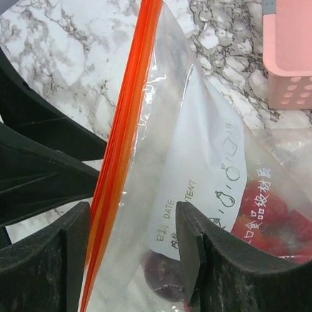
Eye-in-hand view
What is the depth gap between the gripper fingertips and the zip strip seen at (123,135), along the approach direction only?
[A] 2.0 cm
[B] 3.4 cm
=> B
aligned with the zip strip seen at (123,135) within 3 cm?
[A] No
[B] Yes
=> B
